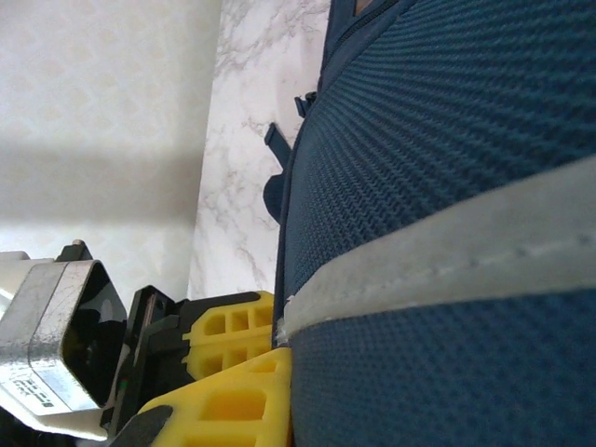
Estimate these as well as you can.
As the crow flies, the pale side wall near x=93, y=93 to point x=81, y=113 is 1.5 inches.
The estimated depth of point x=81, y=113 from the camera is 23.0 inches.
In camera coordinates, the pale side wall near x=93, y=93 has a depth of 23.1 inches.
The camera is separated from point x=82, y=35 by 22.0 inches.
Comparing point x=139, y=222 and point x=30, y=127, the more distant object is point x=139, y=222.
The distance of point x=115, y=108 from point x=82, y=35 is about 4.4 inches.
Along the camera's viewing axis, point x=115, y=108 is 24.0 inches out.
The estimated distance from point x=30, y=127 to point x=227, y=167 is 12.1 inches.
